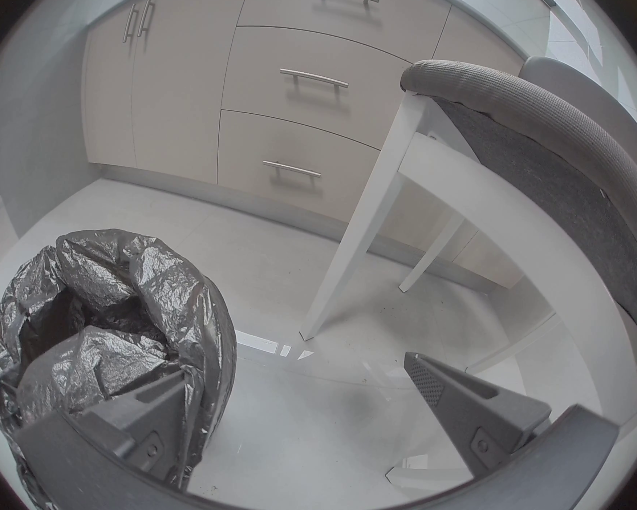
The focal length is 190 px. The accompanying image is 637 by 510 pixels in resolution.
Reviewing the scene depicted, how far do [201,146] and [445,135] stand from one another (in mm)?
586

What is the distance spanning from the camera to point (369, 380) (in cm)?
33.9

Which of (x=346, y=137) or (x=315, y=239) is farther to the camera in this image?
(x=315, y=239)

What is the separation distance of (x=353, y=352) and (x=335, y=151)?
477 mm

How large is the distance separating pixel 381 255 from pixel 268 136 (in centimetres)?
54.4

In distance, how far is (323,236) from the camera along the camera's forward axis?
67.2 cm

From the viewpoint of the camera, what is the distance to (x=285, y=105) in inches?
14.72

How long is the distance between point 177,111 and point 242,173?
283mm

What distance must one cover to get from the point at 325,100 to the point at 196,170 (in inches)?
16.80

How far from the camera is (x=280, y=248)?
560mm

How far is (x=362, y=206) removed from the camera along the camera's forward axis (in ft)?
0.64

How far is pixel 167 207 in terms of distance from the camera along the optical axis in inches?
21.38

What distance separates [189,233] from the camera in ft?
1.61

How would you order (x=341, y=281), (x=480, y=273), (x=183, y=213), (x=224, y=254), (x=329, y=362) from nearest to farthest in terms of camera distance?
(x=341, y=281) < (x=329, y=362) < (x=224, y=254) < (x=183, y=213) < (x=480, y=273)

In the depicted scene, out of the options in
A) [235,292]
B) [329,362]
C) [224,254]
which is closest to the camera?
[329,362]

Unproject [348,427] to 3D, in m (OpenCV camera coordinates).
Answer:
(0.056, 0.310, 0.259)

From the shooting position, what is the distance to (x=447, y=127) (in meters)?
0.15

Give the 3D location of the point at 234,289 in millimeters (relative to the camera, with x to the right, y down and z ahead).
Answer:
(-196, 79, 408)

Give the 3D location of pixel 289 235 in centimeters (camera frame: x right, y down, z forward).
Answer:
(-9.4, -6.5, 61.9)

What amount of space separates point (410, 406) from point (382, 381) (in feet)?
0.30

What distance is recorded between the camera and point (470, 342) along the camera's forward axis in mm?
495

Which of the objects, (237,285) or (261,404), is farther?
(237,285)
